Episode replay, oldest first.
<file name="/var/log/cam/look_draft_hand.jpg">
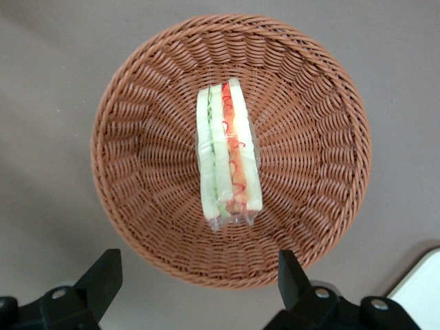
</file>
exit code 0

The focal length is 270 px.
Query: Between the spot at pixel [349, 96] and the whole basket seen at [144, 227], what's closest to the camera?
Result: the spot at pixel [349, 96]
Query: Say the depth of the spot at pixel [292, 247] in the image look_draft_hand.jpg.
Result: 0.31 m
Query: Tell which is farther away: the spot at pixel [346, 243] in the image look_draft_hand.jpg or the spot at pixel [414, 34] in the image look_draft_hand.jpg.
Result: the spot at pixel [346, 243] in the image look_draft_hand.jpg
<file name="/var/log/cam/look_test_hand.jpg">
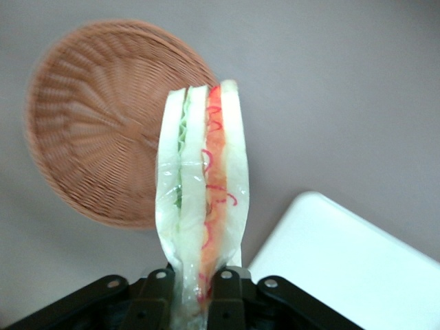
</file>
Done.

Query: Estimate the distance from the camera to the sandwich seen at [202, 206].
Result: 0.13 m
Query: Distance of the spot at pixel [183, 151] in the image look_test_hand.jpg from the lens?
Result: 0.14 m
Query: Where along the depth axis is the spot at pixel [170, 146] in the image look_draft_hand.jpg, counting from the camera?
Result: 0.31 m
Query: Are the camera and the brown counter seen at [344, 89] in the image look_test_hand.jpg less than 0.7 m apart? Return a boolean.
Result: true
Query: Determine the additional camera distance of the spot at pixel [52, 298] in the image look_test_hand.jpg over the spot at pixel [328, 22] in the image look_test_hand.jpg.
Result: 0.12 m
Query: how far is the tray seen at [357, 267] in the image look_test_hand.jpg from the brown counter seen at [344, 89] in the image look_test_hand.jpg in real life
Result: 0.30 m
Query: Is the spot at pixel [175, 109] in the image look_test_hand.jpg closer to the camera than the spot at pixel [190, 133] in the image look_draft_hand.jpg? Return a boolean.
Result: true
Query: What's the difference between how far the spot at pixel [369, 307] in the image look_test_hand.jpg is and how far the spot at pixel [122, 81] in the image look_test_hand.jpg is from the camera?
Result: 0.07 m
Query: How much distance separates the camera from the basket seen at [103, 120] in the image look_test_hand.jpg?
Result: 0.41 m
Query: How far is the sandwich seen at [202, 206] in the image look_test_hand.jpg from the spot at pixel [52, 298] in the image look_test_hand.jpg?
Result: 0.53 m
